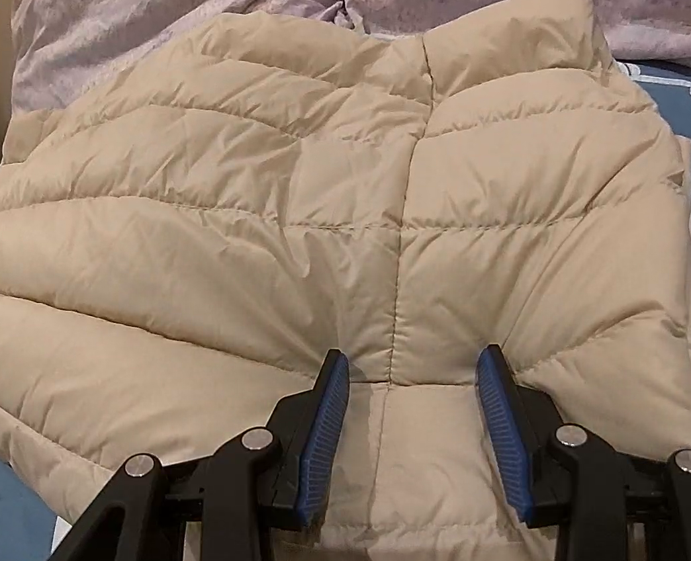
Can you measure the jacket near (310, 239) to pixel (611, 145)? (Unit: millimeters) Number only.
105
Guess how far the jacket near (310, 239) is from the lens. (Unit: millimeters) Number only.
135
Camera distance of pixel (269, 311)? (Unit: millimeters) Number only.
126
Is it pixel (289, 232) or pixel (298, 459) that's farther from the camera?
pixel (289, 232)
